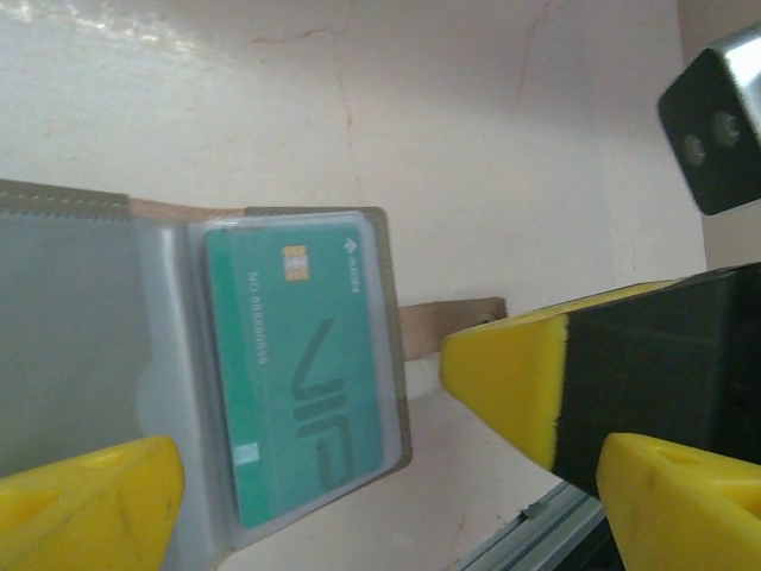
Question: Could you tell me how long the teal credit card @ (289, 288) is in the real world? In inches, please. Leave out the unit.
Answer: 3.6

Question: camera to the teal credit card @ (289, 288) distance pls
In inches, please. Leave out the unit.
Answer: 5.9

